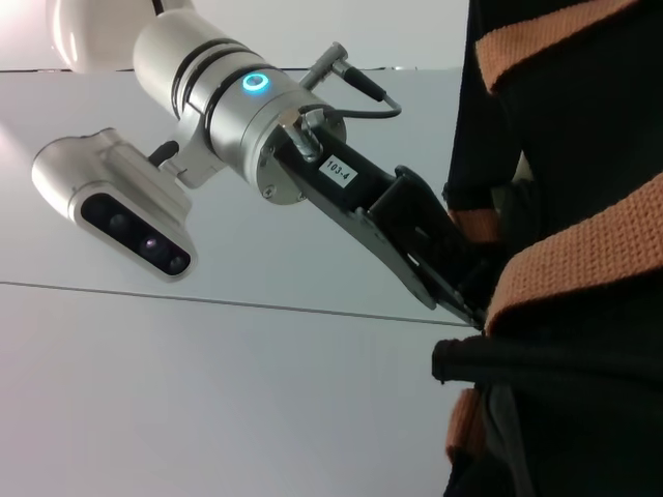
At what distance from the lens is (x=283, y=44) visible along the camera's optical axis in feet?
2.798

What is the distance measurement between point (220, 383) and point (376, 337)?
16.5cm

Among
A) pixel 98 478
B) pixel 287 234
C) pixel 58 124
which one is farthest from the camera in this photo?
pixel 58 124

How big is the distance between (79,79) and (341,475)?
2.265ft

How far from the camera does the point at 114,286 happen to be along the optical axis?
724 mm

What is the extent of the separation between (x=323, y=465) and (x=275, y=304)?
17.7cm

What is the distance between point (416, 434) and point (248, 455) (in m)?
0.159

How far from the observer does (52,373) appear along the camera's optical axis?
2.216 ft

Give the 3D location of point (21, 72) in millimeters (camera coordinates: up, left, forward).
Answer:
(270, 458, 964)

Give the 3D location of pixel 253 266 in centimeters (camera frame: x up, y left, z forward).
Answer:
(-1.7, 8.0, 70.9)

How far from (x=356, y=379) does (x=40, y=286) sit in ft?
1.284

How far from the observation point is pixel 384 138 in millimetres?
776

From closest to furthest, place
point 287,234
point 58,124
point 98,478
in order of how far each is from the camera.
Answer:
1. point 98,478
2. point 287,234
3. point 58,124

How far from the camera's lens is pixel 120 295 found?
2.348 feet

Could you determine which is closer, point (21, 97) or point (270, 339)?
point (270, 339)

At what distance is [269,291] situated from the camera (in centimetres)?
68.8

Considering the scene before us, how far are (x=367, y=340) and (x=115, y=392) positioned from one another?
0.263m

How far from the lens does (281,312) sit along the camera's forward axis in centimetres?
67.1

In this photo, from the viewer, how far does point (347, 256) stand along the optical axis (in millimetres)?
695

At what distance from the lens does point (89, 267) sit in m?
0.745

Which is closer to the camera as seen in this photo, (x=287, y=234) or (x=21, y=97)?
(x=287, y=234)

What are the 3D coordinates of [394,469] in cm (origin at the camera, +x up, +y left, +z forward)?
(-19.5, -6.2, 56.7)
